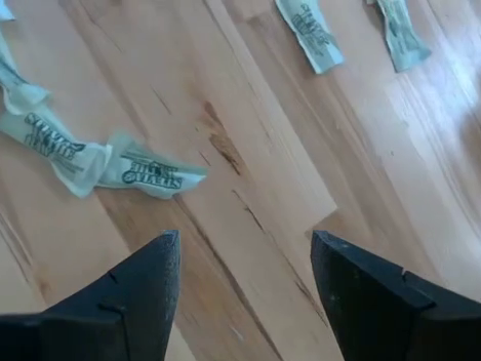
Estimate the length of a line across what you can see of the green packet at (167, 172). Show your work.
Real span ≈ 5.3 cm
Edge pixels: (110, 159), (200, 181)
Apparent span = √((200 − 110)² + (181 − 159)²) = 93 px
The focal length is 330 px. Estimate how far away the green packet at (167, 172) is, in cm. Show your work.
Distance = focal length × real span ÷ apparent span = 330 × 5.3 ÷ 93 = 18.8 cm
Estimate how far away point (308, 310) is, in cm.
21.7
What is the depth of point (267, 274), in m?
0.21
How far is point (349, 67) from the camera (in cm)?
24.7
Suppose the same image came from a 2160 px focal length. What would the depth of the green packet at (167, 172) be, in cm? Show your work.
Distance = focal length × real span ÷ apparent span = 2160 × 5.3 ÷ 93 = 123.1 cm
